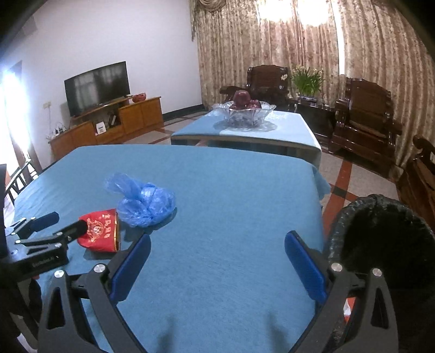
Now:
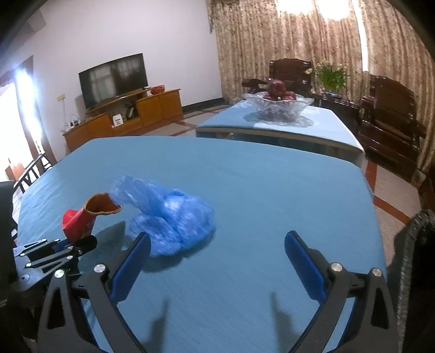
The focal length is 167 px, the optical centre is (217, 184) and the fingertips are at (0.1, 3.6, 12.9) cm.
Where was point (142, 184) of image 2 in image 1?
[127, 177]
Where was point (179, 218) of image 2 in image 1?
[150, 201]
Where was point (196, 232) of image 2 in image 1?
[162, 211]
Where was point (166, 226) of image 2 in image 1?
[142, 206]
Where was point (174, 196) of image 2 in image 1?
[148, 187]
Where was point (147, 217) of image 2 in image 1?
[129, 200]
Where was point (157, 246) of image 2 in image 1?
[135, 220]
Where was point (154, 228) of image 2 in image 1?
[134, 207]
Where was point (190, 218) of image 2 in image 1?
[157, 201]
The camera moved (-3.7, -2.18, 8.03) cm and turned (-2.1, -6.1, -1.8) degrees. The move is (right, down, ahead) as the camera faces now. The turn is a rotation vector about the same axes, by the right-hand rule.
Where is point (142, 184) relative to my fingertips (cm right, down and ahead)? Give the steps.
Match in image 1: (127, 177)
Lens distortion: too large to triangulate
Depth by eye ≈ 15.3 cm
Right of the camera ≈ -7.4 cm
Down from the camera ≈ 0.0 cm
From the fingertips = (right, down, depth) - fingertips = (-7.4, 0.0, 15.3) - (0.1, 3.6, 12.9) = (-7.5, -3.6, 2.4) cm
Between the fingers? no
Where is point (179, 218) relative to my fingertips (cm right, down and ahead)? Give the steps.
Match in image 1: (150, 201)
Lens distortion: small
Without the rotation = (150, 201) rotated by (2.1, 6.1, 1.8) degrees = (170, 193)
Disparity in y = 193 - 218 = -25 px
Pixels from centre = 193 - 184 = 9 px
Depth = (focal length × move down - pixels from centre × move ahead) / disparity = (167 × (-2.18) - 9 × 8.03) / (-25) = (-364.06 - 72.27) / (-25) = -436.33 / (-25) = 17.5 cm
Right of the camera ≈ -4.1 cm
Down from the camera ≈ 3.6 cm
From the fingertips = (right, down, depth) - fingertips = (-4.1, 3.6, 17.5) - (0.1, 3.6, 12.9) = (-4.2, 0.0, 4.6) cm
Between the fingers? no
